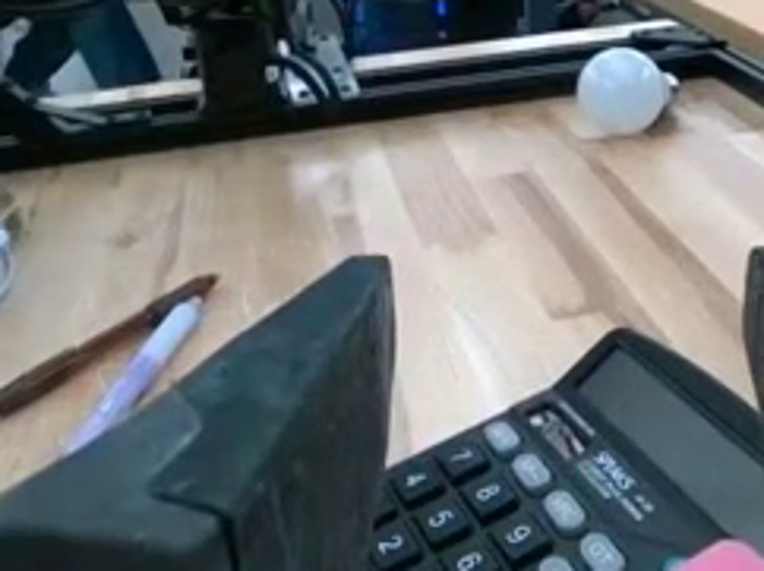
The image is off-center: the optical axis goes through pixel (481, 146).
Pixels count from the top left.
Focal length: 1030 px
Input: Estimate the offset from the camera to the lightbulb in cm, expressed along x right, y down, z forward.
Output: [8.9, -3.7, 68.8]
